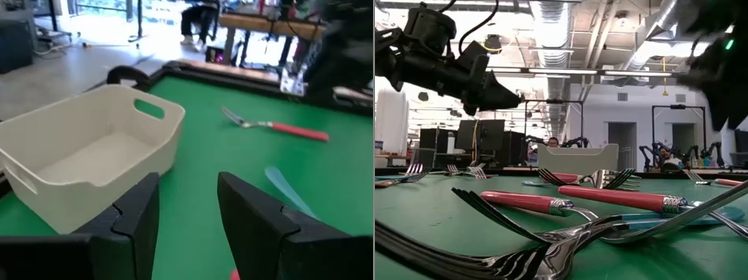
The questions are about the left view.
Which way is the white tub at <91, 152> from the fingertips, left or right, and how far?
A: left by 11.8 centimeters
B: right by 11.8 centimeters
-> A
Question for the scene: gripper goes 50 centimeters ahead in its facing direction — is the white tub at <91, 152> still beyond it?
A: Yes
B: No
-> B
